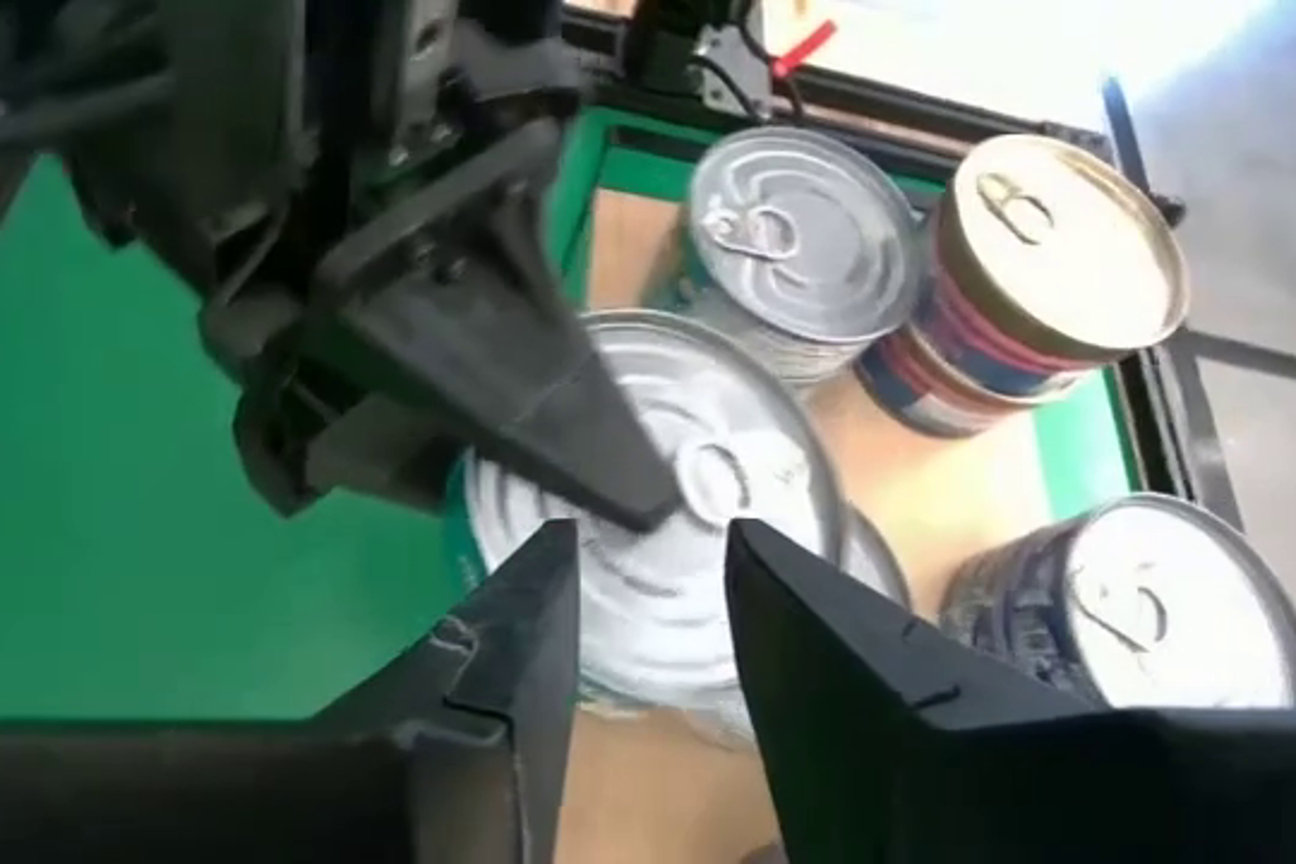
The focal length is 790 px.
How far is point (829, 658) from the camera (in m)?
0.07
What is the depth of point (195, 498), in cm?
39.4
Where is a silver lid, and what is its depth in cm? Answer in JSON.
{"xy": [800, 217], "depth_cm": 26.5}
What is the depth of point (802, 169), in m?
0.27
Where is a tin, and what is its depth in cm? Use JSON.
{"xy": [1057, 286], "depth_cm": 24.8}
